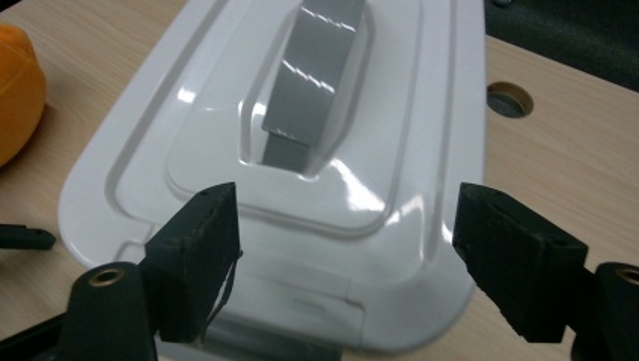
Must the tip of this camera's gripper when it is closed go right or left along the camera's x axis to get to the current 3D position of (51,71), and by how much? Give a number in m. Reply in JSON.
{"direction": "left", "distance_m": 0.290}

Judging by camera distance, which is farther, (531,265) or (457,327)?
(457,327)

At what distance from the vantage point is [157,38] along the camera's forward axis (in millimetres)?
367

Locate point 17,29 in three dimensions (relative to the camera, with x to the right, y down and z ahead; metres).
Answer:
(-0.250, -0.125, 0.271)

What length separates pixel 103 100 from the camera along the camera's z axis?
0.325 metres

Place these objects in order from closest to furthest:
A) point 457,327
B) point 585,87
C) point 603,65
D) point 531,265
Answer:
point 531,265
point 457,327
point 585,87
point 603,65

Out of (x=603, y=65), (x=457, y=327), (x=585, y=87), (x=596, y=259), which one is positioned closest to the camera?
(x=457, y=327)

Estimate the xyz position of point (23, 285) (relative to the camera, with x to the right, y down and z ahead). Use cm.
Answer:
(-22.0, 7.8, 24.3)

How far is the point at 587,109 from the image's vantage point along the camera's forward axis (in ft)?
1.080

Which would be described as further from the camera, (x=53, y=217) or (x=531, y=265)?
(x=53, y=217)

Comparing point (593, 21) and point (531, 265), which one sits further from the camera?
point (593, 21)

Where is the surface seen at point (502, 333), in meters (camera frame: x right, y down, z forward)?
(0.130, 0.109, 0.230)

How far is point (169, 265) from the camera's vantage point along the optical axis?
63 millimetres

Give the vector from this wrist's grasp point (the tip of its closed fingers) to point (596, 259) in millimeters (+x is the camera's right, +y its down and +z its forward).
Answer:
(209, 56, 143)

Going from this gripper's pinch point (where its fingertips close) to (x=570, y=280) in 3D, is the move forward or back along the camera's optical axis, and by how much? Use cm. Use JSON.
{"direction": "back", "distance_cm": 4.8}

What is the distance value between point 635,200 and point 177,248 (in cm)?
37.1

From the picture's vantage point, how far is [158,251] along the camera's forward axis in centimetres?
6.3

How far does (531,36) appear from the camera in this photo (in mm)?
1335

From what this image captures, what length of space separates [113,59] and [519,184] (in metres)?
0.425

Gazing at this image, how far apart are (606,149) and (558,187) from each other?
0.237ft

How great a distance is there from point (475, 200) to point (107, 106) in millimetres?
354

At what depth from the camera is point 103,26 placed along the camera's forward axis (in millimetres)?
376

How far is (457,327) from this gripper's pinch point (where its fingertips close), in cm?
17.9

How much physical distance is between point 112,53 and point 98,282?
382mm

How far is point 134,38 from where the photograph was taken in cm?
36.8

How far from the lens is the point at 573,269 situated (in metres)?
0.064

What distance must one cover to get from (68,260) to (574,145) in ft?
1.475
